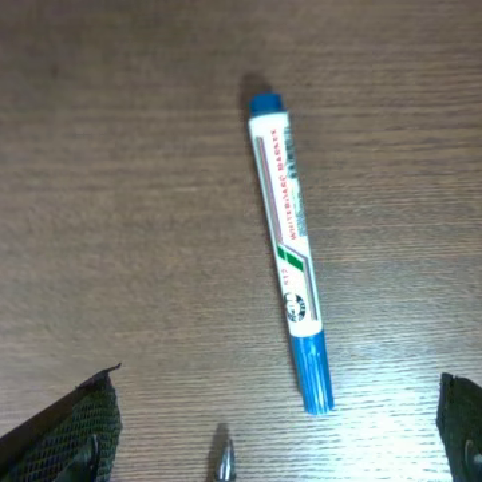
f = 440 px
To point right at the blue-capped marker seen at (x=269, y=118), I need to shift 1 cm to the left and 4 cm up.
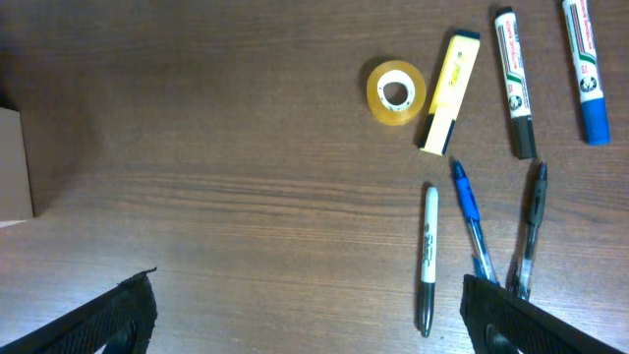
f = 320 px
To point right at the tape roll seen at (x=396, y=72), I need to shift 8 cm to the right and 4 cm up.
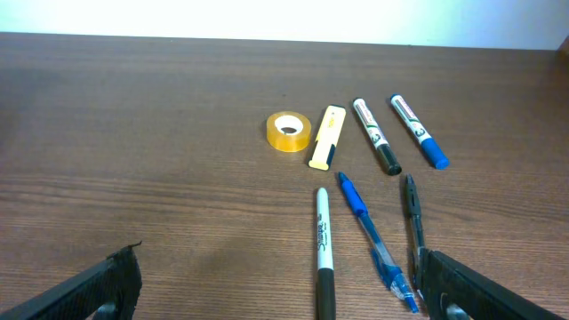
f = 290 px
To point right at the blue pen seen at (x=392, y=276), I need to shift 9 cm to the right and 11 cm down.
